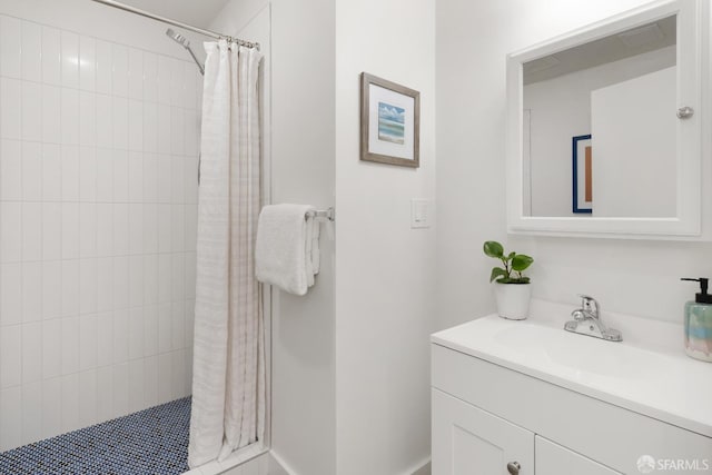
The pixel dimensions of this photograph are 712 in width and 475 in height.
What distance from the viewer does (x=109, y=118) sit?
6.66ft

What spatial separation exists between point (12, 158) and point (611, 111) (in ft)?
8.37

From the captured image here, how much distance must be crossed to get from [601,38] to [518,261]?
73 cm

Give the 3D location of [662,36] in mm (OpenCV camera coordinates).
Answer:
(850, -558, 1003)

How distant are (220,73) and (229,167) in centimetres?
40

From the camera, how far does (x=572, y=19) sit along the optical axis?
3.92 feet

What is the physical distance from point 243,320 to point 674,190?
1.61 metres

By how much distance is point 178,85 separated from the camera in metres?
2.27

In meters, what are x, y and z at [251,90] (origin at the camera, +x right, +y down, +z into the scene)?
(-0.47, -0.67, 1.65)

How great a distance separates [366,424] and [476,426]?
53 centimetres

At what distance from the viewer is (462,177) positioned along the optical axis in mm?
1552

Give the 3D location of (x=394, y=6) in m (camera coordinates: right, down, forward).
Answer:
(0.15, -0.93, 1.46)

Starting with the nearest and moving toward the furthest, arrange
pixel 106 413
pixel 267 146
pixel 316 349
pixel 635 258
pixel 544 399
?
pixel 544 399, pixel 635 258, pixel 316 349, pixel 267 146, pixel 106 413

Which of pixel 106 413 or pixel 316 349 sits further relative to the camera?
pixel 106 413

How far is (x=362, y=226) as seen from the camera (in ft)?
4.49

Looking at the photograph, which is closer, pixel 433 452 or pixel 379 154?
pixel 433 452

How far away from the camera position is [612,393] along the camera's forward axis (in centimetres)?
75

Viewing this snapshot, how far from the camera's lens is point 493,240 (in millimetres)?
1454

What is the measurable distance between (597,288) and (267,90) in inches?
60.5

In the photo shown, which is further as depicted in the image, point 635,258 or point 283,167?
point 283,167

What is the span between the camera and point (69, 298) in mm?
1942

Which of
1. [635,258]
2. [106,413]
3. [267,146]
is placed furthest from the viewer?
[106,413]

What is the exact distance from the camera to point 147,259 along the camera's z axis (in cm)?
218
